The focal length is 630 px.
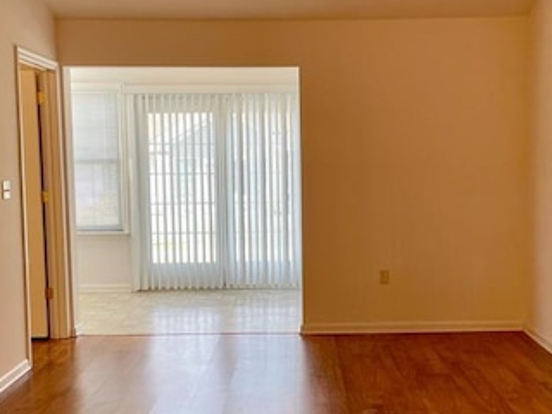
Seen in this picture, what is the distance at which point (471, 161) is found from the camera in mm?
4616

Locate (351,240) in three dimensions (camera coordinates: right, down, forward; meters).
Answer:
(0.57, 0.25, 4.68)

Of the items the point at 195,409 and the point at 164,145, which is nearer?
the point at 195,409

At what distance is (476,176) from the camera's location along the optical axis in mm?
4620

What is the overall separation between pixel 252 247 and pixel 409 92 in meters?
2.78

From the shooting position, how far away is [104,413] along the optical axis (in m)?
3.24

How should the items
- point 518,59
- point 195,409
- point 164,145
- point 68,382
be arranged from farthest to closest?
point 164,145 → point 518,59 → point 68,382 → point 195,409

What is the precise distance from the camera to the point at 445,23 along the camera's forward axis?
4.58 metres

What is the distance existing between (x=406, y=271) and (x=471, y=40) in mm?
1769

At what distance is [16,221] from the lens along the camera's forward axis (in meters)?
4.00

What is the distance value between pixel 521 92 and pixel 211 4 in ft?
7.61

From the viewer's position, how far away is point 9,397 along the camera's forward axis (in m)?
3.55

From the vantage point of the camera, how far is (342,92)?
4643mm

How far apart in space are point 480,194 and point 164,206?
11.4ft

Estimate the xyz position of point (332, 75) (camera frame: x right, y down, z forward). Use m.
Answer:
(0.42, -0.96, 4.64)

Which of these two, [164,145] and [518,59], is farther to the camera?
[164,145]

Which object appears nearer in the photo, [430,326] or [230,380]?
[230,380]

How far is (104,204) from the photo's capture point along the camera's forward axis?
6.82 metres

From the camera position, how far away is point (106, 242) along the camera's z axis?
22.4ft

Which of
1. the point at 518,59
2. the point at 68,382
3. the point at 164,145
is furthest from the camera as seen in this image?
the point at 164,145

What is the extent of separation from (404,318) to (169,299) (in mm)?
2593

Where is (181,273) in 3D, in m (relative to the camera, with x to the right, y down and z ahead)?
(-0.99, 0.72, 6.85)

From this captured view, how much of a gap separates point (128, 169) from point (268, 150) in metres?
1.47
